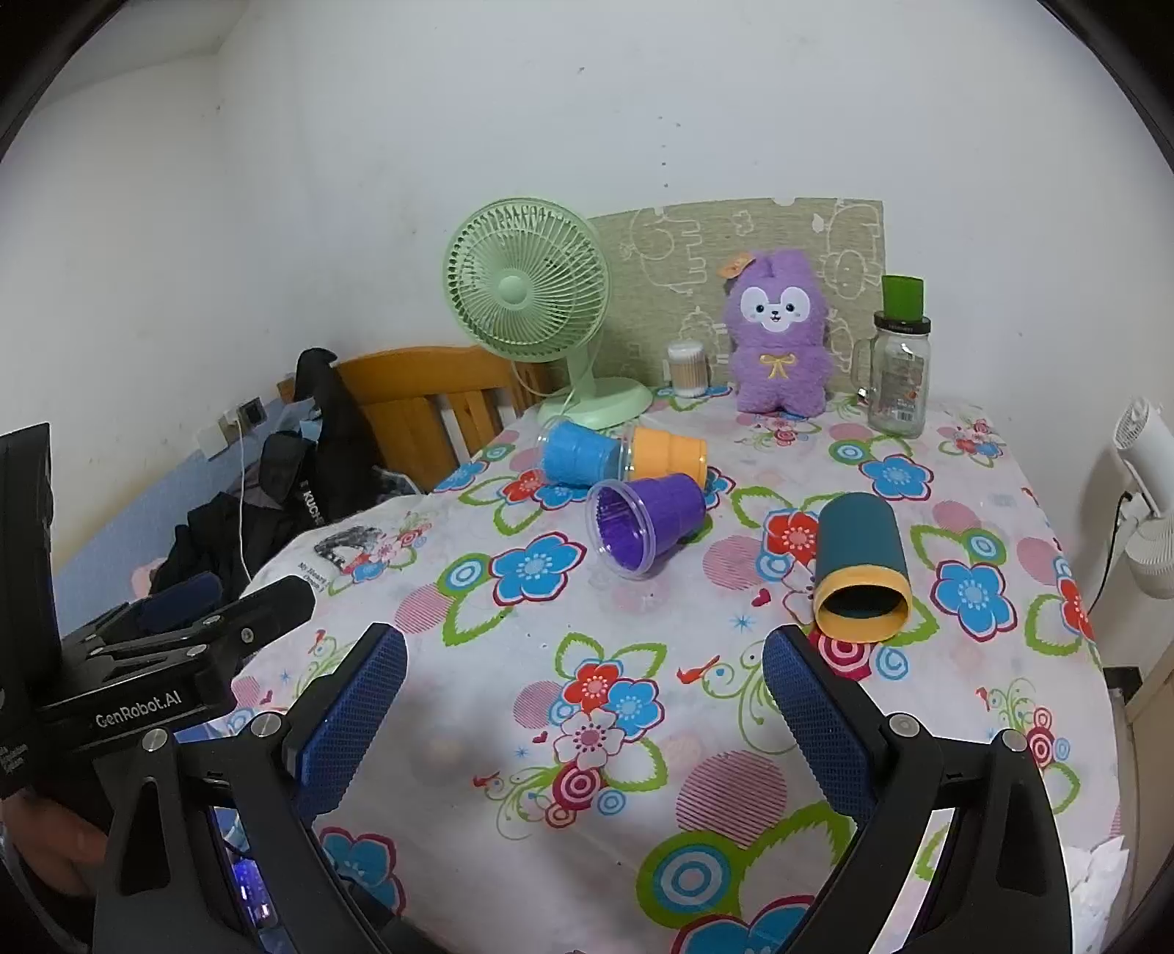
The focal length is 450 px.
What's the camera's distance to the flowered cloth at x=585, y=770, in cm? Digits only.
22.8

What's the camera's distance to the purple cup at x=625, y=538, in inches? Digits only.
15.1

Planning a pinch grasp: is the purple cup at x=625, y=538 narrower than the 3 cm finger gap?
No

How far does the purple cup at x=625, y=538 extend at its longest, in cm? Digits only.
9.7

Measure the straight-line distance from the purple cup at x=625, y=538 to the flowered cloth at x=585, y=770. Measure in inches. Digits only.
7.9

